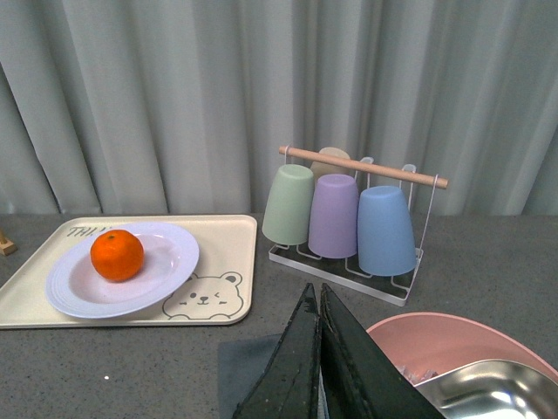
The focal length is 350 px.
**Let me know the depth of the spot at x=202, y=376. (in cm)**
around 41.0 cm

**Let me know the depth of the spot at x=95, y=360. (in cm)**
around 43.1 cm

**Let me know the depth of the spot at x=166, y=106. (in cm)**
around 62.2 cm

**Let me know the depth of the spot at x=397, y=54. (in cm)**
around 60.8 cm

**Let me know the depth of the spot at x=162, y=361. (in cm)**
around 42.9 cm

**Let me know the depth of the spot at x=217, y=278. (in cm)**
around 55.8 cm

